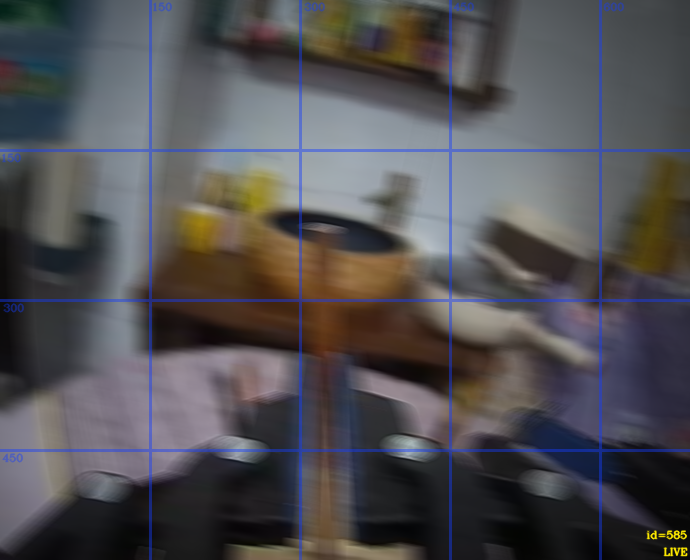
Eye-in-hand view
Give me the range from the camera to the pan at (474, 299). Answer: Roughly 87.3 centimeters.
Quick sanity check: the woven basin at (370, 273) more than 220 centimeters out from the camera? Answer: No.
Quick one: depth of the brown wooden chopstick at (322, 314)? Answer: Somewhere near 11.6 centimeters.
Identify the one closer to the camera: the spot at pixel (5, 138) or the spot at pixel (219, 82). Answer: That's the spot at pixel (5, 138).
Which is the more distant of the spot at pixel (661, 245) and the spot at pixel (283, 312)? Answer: It would be the spot at pixel (661, 245).
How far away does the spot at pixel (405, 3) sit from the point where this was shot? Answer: Somewhere near 100.5 centimeters.
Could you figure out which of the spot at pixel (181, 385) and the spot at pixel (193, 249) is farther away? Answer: The spot at pixel (193, 249) is farther.
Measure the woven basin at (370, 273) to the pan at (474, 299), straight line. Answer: Somewhere around 21.9 centimeters.
